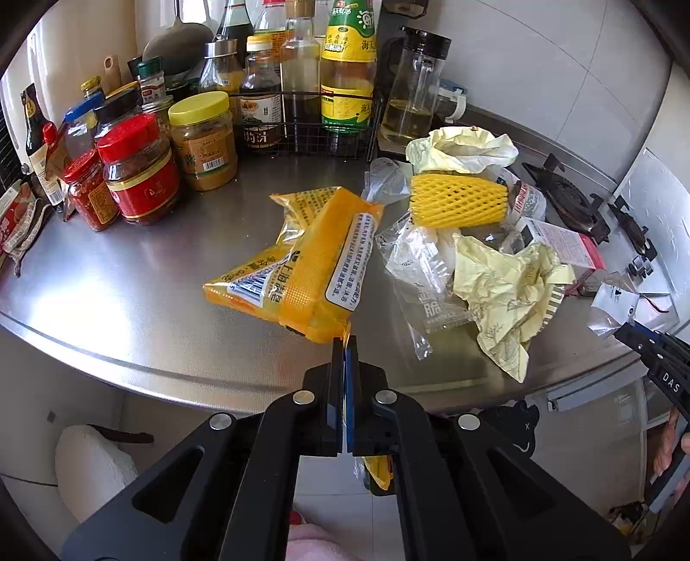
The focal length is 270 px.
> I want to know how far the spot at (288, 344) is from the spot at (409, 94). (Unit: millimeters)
361 mm
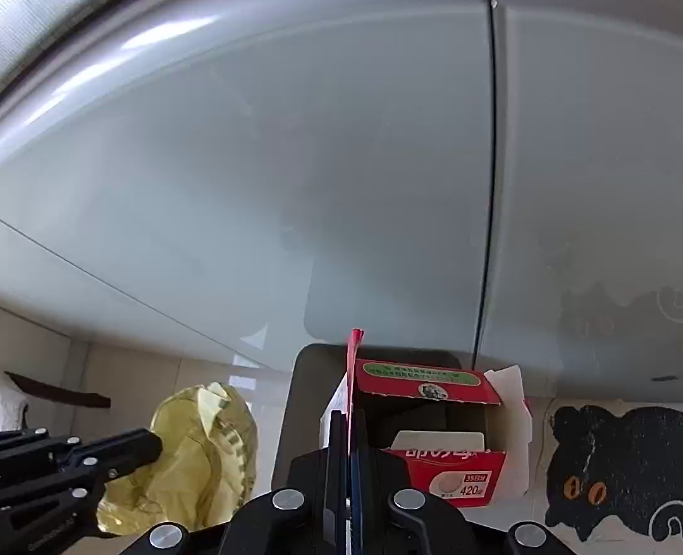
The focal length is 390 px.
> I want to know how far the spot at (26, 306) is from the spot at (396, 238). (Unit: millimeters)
850 mm
